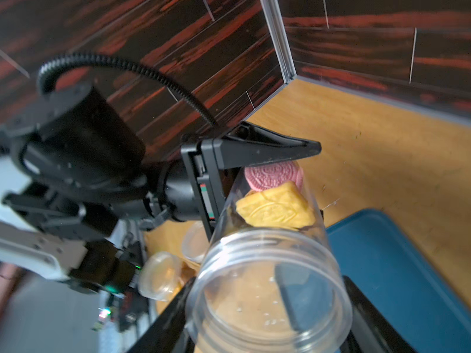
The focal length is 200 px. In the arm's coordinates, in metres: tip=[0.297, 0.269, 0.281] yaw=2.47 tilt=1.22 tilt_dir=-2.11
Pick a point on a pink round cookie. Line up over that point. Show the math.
Pink round cookie: pixel (265, 177)
Where the gripper would land: (328, 340)
Error right in the picture: about 0.001 m
Error up in the picture: about 0.062 m
Picture right, in the arm's axes = (cos(yaw), sin(yaw)) = (cos(2.47), sin(2.47)) = (-0.783, 0.622)
Picture up, in the arm's axes = (-sin(yaw), cos(yaw)) = (-0.622, -0.783)
Move = error right * picture right + error up * picture up = 0.001 * (-0.783, 0.622) + 0.062 * (-0.622, -0.783) = (-0.039, -0.048) m
New position = tip + move = (0.297, 0.269) + (-0.039, -0.048) = (0.258, 0.221) m
Length of the move = sqrt((-0.039)^2 + (-0.048)^2) = 0.062 m
Lined up to begin with (within 0.02 m)? 0.062 >= 0.02, so no
